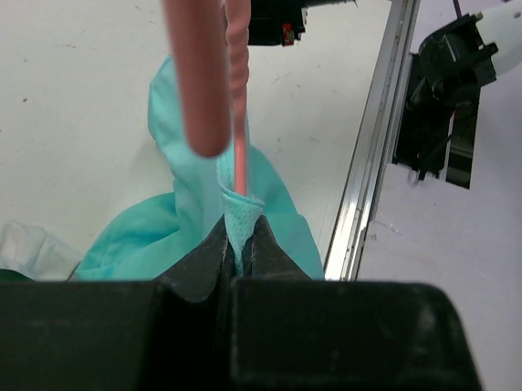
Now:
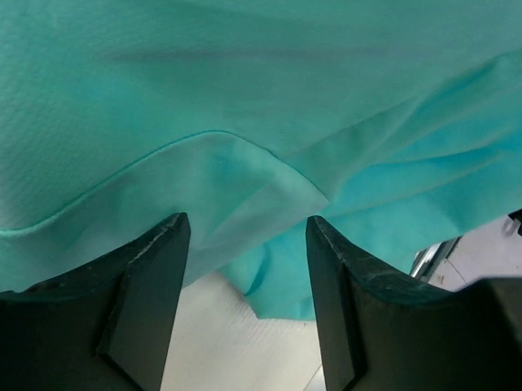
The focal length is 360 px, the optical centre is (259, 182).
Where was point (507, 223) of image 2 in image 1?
[413, 175]
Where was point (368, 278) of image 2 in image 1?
on the gripper
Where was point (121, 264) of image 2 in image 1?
on the gripper
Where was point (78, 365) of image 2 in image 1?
on the gripper
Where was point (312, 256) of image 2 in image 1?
on the gripper
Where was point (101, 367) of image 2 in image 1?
on the gripper
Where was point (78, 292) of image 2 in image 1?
on the gripper
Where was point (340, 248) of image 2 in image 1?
on the gripper
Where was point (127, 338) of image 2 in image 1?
on the gripper
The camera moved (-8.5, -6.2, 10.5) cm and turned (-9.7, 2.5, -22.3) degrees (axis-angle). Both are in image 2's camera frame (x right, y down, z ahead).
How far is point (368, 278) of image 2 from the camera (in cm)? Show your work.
Same point in image 1: it moves with the camera, so can't triangulate
Estimated depth ≈ 8.2 cm
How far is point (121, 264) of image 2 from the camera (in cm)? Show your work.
Same point in image 1: it moves with the camera, so can't triangulate
Estimated depth ≈ 9.1 cm
